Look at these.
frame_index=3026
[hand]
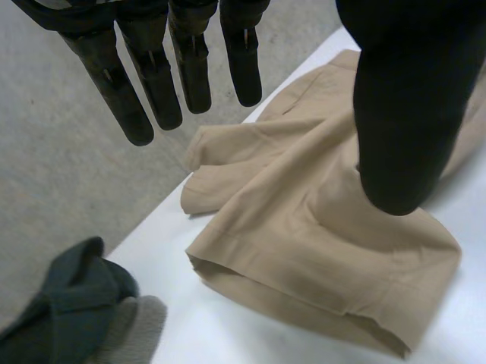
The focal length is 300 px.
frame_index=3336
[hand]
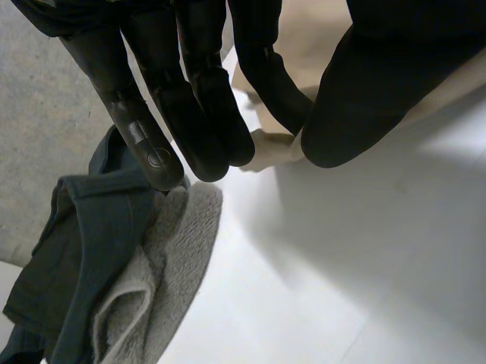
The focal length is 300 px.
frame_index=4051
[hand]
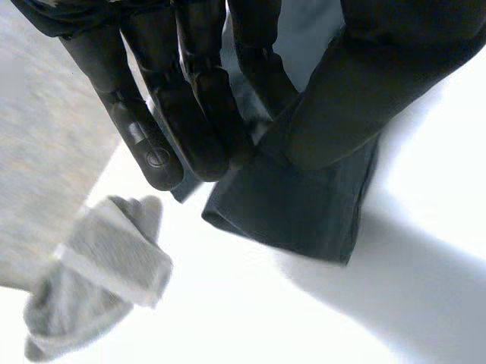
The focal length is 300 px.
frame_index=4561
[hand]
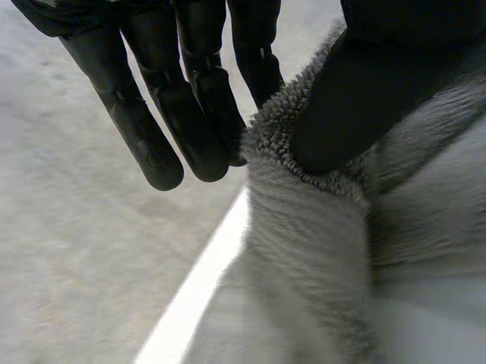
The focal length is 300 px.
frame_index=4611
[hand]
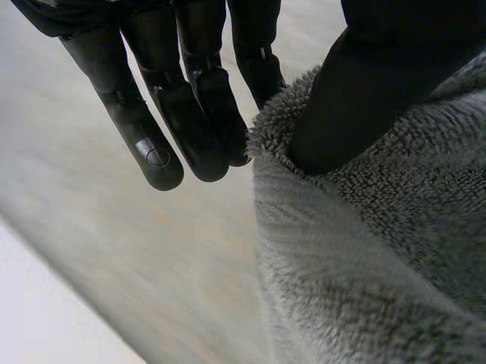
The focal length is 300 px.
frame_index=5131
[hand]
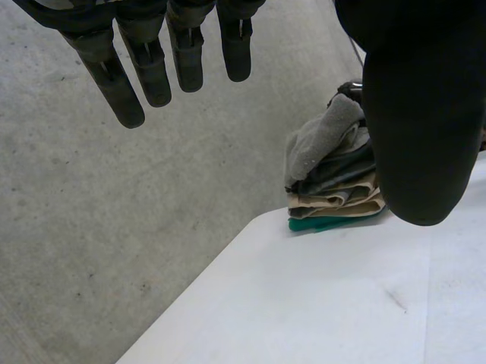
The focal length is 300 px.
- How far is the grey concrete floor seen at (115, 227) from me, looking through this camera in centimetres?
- roughly 65.3 centimeters
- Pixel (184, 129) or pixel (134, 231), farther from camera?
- pixel (184, 129)
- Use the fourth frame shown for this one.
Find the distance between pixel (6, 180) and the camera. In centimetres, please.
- roughly 40.1 centimeters
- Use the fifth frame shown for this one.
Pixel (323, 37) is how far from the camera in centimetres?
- roughly 58.6 centimeters
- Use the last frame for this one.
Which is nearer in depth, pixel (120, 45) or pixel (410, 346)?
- pixel (410, 346)
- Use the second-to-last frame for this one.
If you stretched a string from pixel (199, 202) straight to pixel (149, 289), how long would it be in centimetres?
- roughly 19.4 centimeters
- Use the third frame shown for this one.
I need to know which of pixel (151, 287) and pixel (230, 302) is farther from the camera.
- pixel (151, 287)
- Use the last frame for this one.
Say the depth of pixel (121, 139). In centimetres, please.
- roughly 72.1 centimeters
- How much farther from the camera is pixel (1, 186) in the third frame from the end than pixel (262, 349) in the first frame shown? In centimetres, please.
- 15.5 centimeters
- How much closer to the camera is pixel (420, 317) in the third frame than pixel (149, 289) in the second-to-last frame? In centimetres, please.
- 38.8 centimeters
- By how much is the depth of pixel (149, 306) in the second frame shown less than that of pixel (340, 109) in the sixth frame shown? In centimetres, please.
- 29.4 centimeters
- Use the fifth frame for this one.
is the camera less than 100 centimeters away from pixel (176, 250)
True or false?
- true
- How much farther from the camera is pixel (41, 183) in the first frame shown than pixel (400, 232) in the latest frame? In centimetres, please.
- 9.6 centimeters
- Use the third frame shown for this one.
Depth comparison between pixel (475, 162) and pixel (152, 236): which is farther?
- pixel (152, 236)
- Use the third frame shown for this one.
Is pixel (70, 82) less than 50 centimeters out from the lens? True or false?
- false
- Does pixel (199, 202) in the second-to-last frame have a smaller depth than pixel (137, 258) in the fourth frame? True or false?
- false
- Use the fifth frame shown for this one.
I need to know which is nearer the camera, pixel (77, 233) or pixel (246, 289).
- pixel (246, 289)
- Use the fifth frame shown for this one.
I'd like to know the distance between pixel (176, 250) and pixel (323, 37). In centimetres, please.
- roughly 50.9 centimeters
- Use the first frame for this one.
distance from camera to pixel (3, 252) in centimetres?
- roughly 56.1 centimeters
